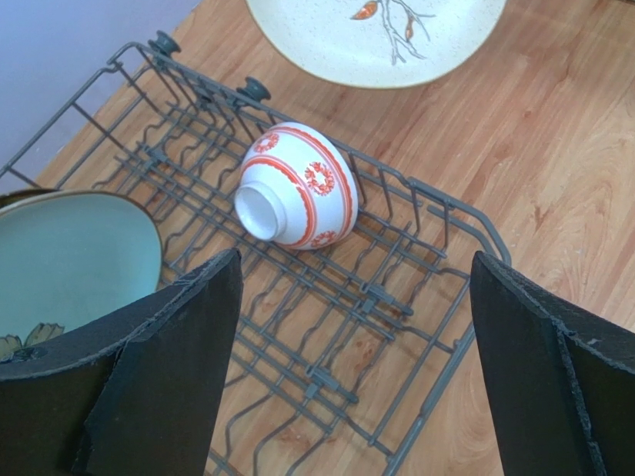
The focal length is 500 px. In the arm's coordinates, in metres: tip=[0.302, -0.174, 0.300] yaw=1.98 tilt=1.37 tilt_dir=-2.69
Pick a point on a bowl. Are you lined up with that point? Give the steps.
Bowl: pixel (298, 186)
Going straight down, the gripper lands at: (429, 393)
Error right in the picture ≈ -0.084 m
Error up in the picture ≈ 0.138 m
Picture right, in the arm's axes = (cos(yaw), sin(yaw)) = (cos(1.98), sin(1.98)) = (-0.398, 0.917)
Picture up, in the arm's axes = (-sin(yaw), cos(yaw)) = (-0.917, -0.398)
Move = error right × picture right + error up × picture up = -0.084 × (-0.398, 0.917) + 0.138 × (-0.917, -0.398) = (-0.093, -0.132) m
Goal = tip + move = (0.302, -0.174) + (-0.093, -0.132) = (0.209, -0.306) m
Length of the move = √((-0.093)² + (-0.132)²) = 0.161 m
Lined up (within 0.02 m)? 0.161 ≥ 0.02, so no
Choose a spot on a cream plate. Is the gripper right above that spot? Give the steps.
Cream plate: pixel (376, 32)
Going straight down, the gripper lands at: (429, 393)
Error right in the picture ≈ -0.013 m
Error up in the picture ≈ 0.234 m
Picture right, in the arm's axes = (cos(yaw), sin(yaw)) = (cos(1.98), sin(1.98)) = (-0.398, 0.917)
Picture up, in the arm's axes = (-sin(yaw), cos(yaw)) = (-0.917, -0.398)
Move = error right × picture right + error up × picture up = -0.013 × (-0.398, 0.917) + 0.234 × (-0.917, -0.398) = (-0.209, -0.105) m
Goal = tip + move = (0.302, -0.174) + (-0.209, -0.105) = (0.093, -0.279) m
Length of the move = √((-0.209)² + (-0.105)²) = 0.234 m
Lined up (within 0.02 m)? 0.234 ≥ 0.02, so no
